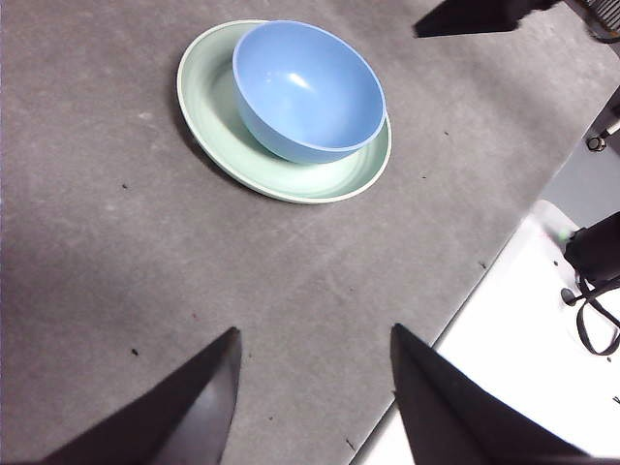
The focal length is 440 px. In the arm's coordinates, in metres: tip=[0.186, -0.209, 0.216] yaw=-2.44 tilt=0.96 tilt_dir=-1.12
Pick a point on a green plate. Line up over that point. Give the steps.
Green plate: at (205, 86)
Where the gripper would land: (217, 435)
Gap right in the picture ≈ -0.045 m
Gap up in the picture ≈ 0.274 m
Picture right, in the arm's axes = (cos(yaw), sin(yaw)) = (cos(-2.44), sin(-2.44)) = (-0.764, -0.645)
Picture up, in the arm's axes = (-sin(yaw), cos(yaw)) = (0.645, -0.764)
Move = gap right × picture right + gap up × picture up = -0.045 × (-0.764, -0.645) + 0.274 × (0.645, -0.764) = (0.211, -0.180) m
New position = tip + move = (0.186, -0.209) + (0.211, -0.180) = (0.397, -0.389) m
Distance to move = √(0.211² + (-0.180)²) = 0.277 m
Already lined up (within 0.02 m)? 0.277 ≥ 0.02, so no
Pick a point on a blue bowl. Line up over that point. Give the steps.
Blue bowl: at (311, 101)
Where the gripper would land: (217, 435)
Gap right in the picture ≈ 0.055 m
Gap up in the picture ≈ 0.299 m
Picture right, in the arm's axes = (cos(yaw), sin(yaw)) = (cos(-2.44), sin(-2.44)) = (-0.764, -0.645)
Picture up, in the arm's axes = (-sin(yaw), cos(yaw)) = (0.645, -0.764)
Move = gap right × picture right + gap up × picture up = 0.055 × (-0.764, -0.645) + 0.299 × (0.645, -0.764) = (0.151, -0.264) m
New position = tip + move = (0.186, -0.209) + (0.151, -0.264) = (0.337, -0.473) m
Distance to move = √(0.151² + (-0.264)²) = 0.304 m
Already lined up (within 0.02 m)? 0.304 ≥ 0.02, so no
